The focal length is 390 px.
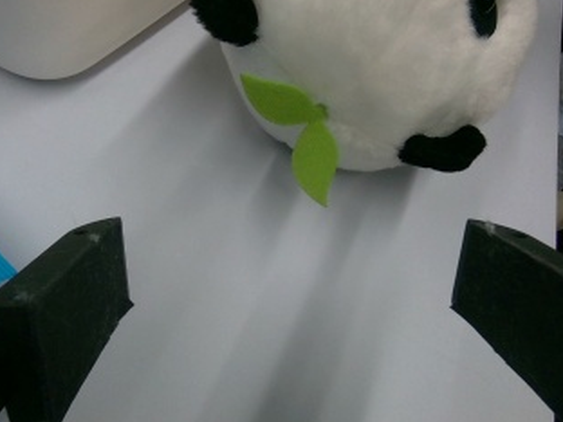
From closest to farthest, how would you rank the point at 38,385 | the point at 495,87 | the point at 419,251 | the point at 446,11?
the point at 38,385, the point at 446,11, the point at 495,87, the point at 419,251

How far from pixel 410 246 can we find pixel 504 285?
0.382 ft

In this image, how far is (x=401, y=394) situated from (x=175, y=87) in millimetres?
185

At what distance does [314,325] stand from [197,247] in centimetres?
5.9

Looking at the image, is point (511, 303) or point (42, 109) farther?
point (42, 109)

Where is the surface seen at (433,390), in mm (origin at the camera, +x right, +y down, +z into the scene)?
(60, 71, 157)

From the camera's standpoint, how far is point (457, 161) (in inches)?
6.16

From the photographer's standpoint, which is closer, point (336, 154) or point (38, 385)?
point (38, 385)

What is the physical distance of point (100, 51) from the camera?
198 millimetres

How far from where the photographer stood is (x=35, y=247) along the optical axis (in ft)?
0.509

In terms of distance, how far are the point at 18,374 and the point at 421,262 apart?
0.544ft

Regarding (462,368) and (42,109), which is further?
(42,109)

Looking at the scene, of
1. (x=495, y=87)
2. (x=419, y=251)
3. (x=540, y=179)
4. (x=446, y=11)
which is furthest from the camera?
(x=540, y=179)

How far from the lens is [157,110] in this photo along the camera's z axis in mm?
204

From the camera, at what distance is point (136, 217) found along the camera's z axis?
17.1cm

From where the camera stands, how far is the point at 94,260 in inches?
2.99

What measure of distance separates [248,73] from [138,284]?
9.6 cm

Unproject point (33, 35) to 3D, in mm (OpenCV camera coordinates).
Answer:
(-112, -80, 169)

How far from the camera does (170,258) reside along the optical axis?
0.164 m

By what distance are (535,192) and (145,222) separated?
205mm

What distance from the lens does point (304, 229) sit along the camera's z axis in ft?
0.602

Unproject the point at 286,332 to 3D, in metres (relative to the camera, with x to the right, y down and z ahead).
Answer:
(0.002, 0.049, 0.158)

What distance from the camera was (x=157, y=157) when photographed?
0.189m
